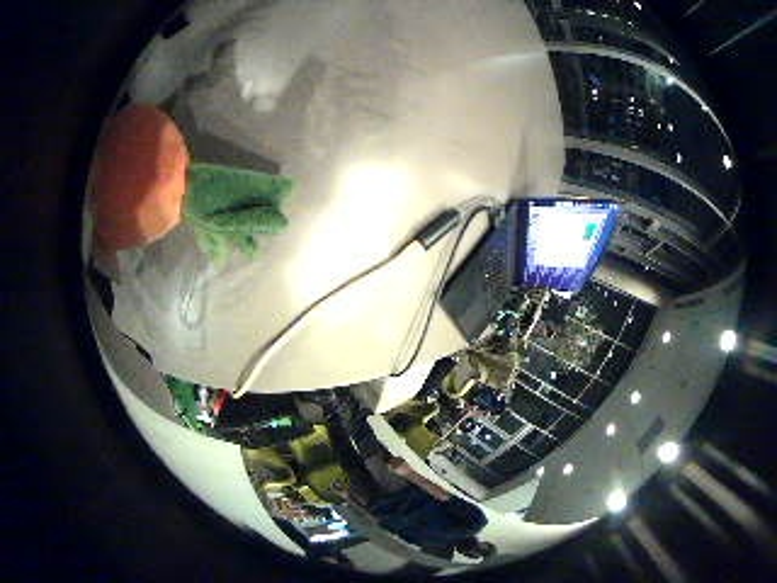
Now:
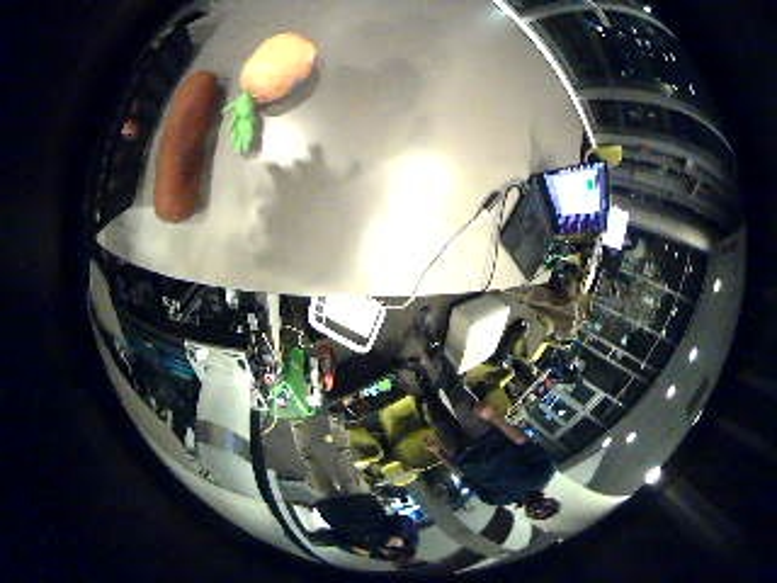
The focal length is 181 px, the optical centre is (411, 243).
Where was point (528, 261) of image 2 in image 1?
[475, 324]
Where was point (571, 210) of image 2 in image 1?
[547, 261]
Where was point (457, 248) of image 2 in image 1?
[338, 319]
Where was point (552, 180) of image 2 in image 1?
[538, 215]
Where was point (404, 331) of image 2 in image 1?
hidden
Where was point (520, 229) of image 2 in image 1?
[477, 281]
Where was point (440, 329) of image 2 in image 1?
hidden
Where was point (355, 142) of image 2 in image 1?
out of view
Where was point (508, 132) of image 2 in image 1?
[495, 115]
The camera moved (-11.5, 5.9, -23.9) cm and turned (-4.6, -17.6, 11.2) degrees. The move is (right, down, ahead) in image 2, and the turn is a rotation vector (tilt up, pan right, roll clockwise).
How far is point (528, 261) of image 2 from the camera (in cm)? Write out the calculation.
Same point in image 1: (475, 324)
Lens distortion: too large to triangulate
Depth by eye: about 60.3 cm
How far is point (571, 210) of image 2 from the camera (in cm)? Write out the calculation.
Same point in image 1: (547, 261)
Lens distortion: too large to triangulate
Depth by eye: about 52.0 cm
